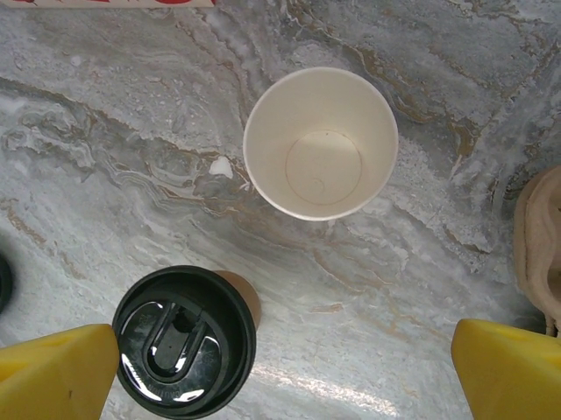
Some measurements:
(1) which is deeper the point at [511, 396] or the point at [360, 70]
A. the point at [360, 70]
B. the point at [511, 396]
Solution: A. the point at [360, 70]
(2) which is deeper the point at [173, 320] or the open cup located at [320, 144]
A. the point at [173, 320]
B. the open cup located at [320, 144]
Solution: B. the open cup located at [320, 144]
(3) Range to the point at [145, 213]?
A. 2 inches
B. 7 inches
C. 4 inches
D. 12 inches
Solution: D. 12 inches
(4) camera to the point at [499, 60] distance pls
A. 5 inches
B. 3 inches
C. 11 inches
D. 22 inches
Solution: C. 11 inches
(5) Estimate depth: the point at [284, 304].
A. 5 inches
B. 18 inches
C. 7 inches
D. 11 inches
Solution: D. 11 inches
